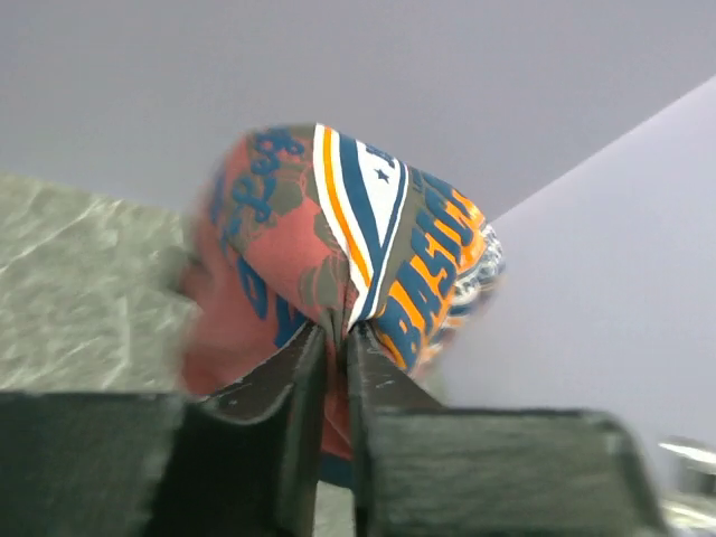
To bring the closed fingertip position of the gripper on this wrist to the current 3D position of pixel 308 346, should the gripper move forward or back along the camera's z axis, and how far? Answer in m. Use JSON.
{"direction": "back", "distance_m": 0.033}

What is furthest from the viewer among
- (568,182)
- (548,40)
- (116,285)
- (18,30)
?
(568,182)

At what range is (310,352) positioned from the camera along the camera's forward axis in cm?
11.2

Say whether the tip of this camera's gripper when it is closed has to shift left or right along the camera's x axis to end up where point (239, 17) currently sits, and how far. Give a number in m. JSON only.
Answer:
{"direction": "left", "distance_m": 0.122}

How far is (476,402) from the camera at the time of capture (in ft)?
2.982

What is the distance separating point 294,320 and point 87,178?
0.643 metres

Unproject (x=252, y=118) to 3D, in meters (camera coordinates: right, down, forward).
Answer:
(-0.143, -0.211, 0.600)

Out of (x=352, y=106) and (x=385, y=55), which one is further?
(x=352, y=106)

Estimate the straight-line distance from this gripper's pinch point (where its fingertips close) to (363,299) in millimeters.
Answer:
18

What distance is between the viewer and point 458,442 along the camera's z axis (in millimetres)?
39

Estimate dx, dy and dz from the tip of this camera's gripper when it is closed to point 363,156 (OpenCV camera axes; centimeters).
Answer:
(0.8, -5.8, 0.6)

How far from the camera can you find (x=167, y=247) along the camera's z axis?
69.1 centimetres

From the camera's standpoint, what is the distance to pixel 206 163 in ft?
2.161

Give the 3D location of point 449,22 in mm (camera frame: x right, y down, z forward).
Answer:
(112, -300, 525)

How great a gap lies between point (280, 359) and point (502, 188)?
32.81 inches

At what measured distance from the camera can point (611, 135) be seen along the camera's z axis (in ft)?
2.526

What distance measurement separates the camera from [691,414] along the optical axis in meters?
0.633

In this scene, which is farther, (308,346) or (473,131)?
(473,131)

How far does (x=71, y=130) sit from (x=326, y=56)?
34.5 centimetres

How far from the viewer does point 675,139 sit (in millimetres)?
710

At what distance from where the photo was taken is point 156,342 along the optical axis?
2.004 feet

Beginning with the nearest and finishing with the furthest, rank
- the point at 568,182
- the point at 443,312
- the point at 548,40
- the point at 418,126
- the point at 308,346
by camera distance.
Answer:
the point at 308,346 < the point at 443,312 < the point at 548,40 < the point at 418,126 < the point at 568,182

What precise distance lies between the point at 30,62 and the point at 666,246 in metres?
0.904

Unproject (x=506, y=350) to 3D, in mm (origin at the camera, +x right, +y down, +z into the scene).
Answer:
(301, 160, 879)

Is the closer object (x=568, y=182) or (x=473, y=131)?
(x=473, y=131)

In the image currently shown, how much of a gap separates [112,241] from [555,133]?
730 mm

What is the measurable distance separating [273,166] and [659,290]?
29.39 inches
